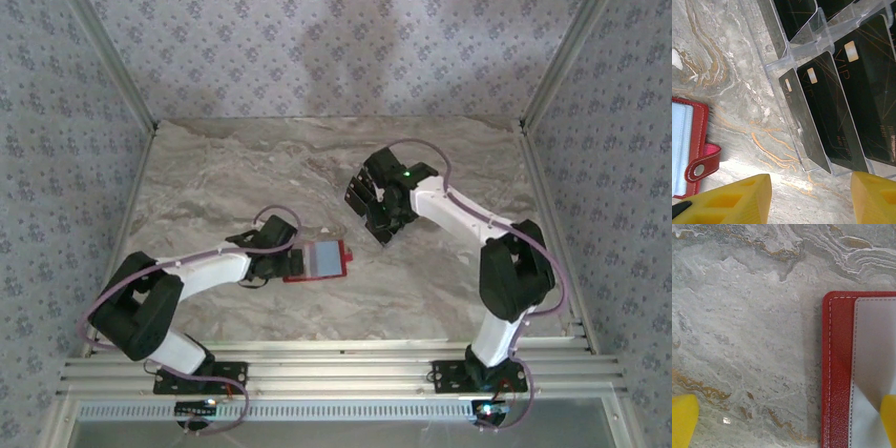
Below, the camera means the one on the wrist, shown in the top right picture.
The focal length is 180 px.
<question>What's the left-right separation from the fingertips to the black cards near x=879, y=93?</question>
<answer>1.5 inches right.</answer>
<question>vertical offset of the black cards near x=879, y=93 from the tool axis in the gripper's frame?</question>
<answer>1.5 inches up.</answer>
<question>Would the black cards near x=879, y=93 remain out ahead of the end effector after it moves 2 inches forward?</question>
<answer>No.</answer>
